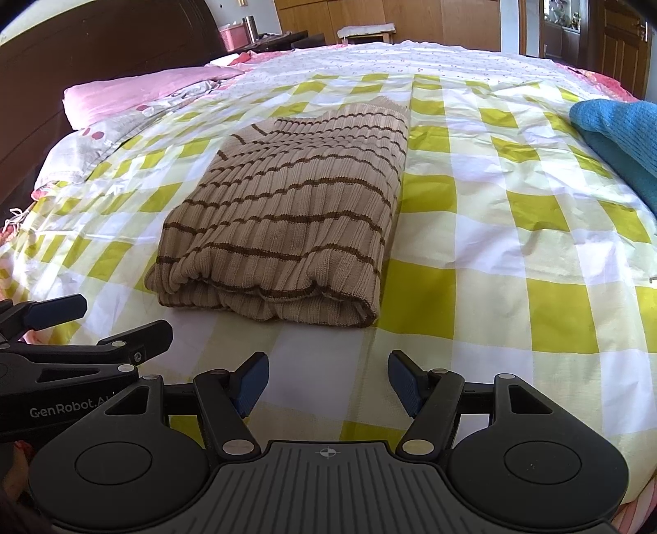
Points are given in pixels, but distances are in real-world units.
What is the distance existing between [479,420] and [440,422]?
8.1 cm

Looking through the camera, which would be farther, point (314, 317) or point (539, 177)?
point (539, 177)

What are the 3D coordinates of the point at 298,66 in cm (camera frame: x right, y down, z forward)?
(-10.0, -70.8, 81.2)

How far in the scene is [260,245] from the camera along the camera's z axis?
189mm

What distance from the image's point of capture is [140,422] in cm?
5.6

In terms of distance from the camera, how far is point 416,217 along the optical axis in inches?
9.27

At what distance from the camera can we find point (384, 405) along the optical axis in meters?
0.155

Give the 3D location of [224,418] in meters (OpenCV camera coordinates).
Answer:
(-0.025, 0.032, 0.065)

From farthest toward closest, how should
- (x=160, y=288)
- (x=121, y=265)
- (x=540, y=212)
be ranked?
1. (x=121, y=265)
2. (x=540, y=212)
3. (x=160, y=288)

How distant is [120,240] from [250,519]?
380mm

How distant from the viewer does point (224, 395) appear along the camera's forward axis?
0.246ft

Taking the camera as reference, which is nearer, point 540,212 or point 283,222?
point 283,222

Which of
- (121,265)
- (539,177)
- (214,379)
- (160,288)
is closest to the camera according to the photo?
(214,379)

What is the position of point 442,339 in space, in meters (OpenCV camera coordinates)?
(0.067, 0.033, 0.171)

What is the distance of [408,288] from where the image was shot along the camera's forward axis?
196 mm

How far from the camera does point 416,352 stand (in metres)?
0.169

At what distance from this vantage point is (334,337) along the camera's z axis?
7.29 inches

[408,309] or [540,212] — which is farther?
[540,212]

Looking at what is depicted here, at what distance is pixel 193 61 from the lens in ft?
3.485

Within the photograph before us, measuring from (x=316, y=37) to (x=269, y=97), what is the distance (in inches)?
52.59

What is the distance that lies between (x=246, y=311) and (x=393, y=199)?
0.424 feet

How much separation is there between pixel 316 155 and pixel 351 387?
6.36 inches

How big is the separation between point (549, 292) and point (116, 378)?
9.73 inches
